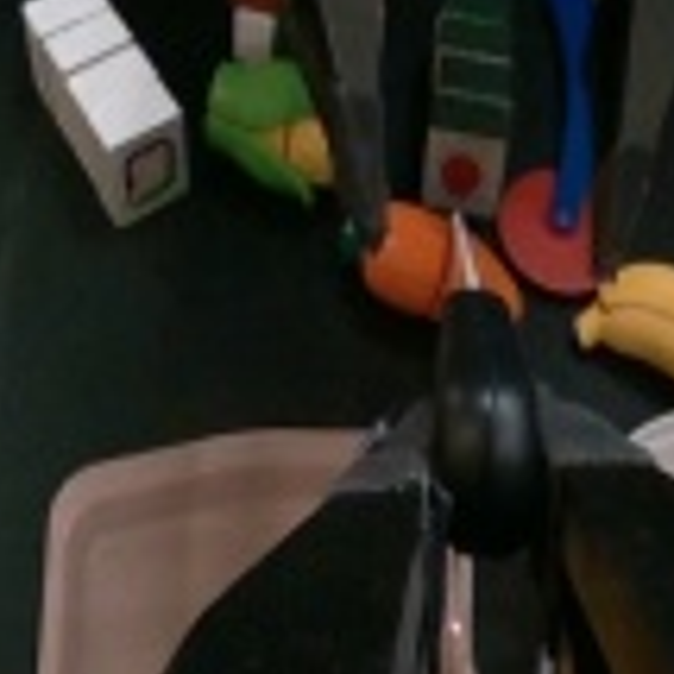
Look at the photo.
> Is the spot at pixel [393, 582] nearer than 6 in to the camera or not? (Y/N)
Y.
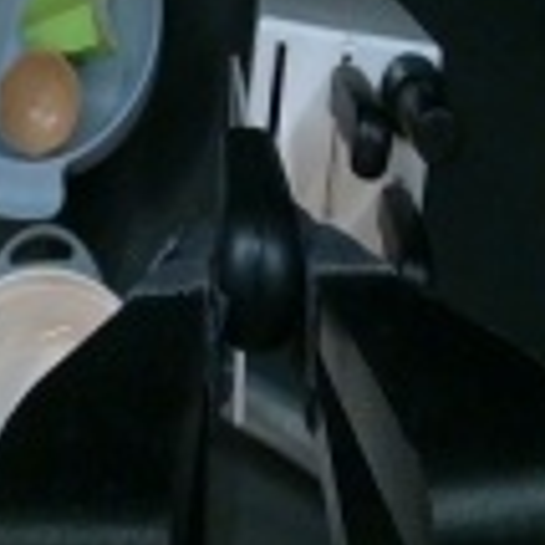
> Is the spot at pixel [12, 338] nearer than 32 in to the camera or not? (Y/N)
Y.
